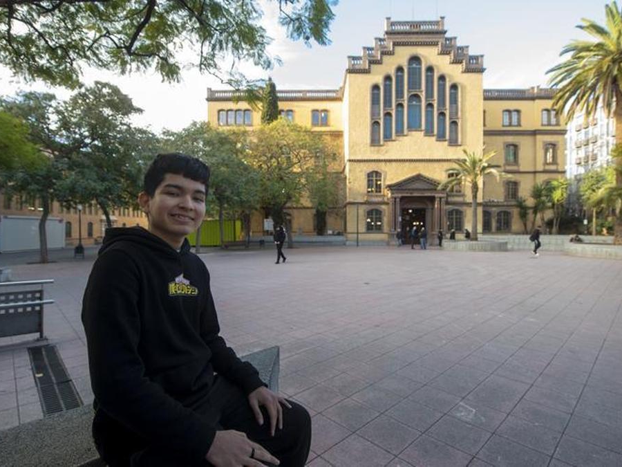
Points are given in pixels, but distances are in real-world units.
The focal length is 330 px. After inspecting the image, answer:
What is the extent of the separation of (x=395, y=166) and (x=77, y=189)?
3038 cm

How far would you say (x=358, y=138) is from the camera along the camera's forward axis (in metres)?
37.5

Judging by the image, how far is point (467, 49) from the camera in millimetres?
37420

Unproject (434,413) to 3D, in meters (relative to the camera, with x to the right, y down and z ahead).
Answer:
(1.16, 1.68, 3.10)

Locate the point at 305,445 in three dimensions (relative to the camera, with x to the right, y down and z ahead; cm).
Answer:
(-3, 118, 185)

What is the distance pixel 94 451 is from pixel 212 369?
0.67 m

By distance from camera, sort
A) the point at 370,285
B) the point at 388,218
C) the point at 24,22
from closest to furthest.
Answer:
the point at 24,22, the point at 370,285, the point at 388,218

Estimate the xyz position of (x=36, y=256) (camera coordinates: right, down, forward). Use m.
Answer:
(-20.72, 1.72, 25.07)

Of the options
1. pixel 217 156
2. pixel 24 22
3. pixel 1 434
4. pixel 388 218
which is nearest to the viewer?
pixel 1 434

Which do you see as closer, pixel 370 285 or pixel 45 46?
pixel 45 46

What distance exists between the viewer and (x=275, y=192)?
2724 cm

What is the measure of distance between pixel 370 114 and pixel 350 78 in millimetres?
4611

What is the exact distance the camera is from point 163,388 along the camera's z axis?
5.24 ft

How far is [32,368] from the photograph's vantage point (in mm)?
4248

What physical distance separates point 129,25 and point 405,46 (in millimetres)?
39104

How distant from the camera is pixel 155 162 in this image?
6.03 ft

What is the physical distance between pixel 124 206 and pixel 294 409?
785 inches

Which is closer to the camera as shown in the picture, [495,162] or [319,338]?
[319,338]

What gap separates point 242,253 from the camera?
24654 mm

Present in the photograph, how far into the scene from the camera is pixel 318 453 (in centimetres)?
255

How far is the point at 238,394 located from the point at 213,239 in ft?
104

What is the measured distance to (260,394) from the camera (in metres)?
1.91

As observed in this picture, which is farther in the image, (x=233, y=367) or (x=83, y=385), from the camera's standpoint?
(x=83, y=385)
